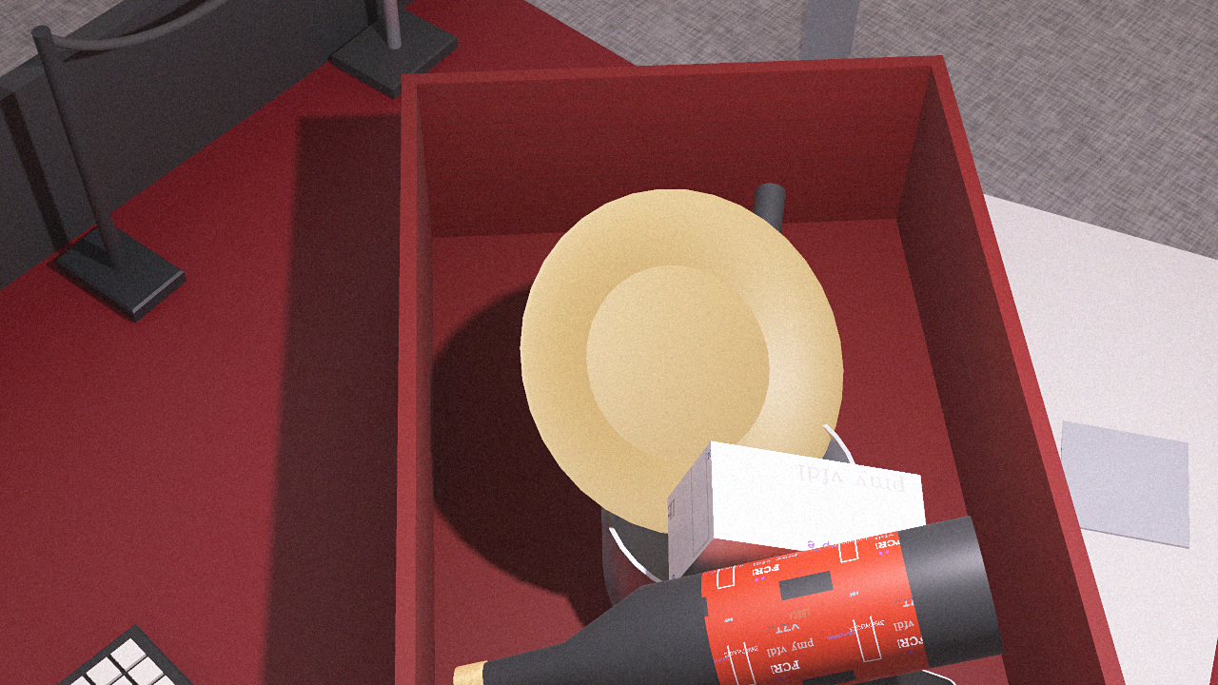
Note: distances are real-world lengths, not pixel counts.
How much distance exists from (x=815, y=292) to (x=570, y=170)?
25.3cm

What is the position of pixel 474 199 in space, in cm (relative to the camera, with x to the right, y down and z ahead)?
(-10.6, -11.3, 127.8)

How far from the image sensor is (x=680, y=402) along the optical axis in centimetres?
106.5

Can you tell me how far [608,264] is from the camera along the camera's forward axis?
1.058m

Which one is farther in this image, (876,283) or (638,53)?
(638,53)

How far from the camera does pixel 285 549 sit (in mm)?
1133

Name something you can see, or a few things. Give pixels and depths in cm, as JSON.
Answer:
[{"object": "plate", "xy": [675, 346], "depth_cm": 107.0}]

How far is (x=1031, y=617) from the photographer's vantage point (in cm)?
102.1

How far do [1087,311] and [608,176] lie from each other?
391 millimetres

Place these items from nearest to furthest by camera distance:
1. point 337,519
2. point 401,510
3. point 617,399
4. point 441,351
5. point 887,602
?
point 887,602
point 401,510
point 617,399
point 337,519
point 441,351

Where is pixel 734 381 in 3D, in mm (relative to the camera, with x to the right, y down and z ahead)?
(83, 26, 1081)

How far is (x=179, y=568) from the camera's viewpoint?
112.2 centimetres

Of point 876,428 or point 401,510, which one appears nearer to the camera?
point 401,510

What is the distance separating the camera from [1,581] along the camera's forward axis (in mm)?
1114

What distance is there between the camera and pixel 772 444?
1077mm

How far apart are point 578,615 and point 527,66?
21.67 inches

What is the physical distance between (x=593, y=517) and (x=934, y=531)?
1.095 feet

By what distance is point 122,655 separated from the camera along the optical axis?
1.062 meters
